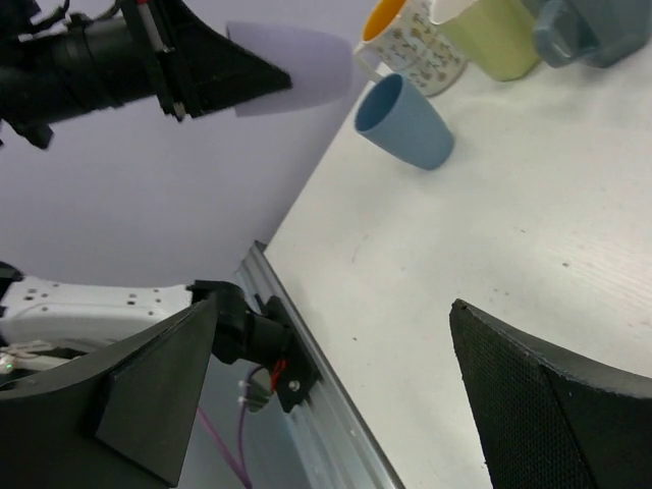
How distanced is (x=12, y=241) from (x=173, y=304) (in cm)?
38.2

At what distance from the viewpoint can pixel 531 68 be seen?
16.65 inches

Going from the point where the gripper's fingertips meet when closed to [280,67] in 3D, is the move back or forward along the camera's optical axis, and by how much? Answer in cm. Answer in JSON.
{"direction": "forward", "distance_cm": 16.7}

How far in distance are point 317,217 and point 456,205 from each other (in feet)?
0.93

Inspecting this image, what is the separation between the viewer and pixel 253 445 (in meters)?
0.55

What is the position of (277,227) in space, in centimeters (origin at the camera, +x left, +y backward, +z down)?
(11.5, -81.8, -4.7)

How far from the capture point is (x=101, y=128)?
62.8 cm

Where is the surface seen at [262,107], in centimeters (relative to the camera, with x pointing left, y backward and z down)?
(6.0, -33.3, -11.9)

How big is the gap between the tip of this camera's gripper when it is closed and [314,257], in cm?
47.4

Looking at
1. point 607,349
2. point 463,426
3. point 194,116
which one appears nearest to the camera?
point 607,349

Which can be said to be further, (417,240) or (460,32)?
(417,240)

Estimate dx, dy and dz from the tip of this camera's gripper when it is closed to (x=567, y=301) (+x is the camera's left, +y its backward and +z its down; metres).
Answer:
(-0.180, -0.153, 0.020)

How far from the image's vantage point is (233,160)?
2.390 ft

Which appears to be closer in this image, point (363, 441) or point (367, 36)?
point (363, 441)

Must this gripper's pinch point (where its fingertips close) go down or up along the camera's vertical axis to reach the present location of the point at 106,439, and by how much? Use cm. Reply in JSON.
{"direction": "down", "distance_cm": 1.9}

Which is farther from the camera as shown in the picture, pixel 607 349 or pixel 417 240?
pixel 417 240

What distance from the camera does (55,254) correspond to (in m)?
0.68

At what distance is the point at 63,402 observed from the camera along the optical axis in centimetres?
6.4

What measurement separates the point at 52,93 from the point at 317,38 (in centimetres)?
20.0

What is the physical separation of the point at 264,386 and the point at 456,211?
36.2cm

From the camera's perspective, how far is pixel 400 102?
0.41 meters

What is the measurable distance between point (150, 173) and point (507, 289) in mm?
598

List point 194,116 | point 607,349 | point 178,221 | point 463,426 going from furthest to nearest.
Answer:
1. point 178,221
2. point 463,426
3. point 194,116
4. point 607,349

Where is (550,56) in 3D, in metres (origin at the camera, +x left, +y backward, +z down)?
(-0.171, -0.313, -0.154)

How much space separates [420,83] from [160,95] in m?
0.36

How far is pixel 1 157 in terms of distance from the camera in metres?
0.59

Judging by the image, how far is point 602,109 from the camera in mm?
344
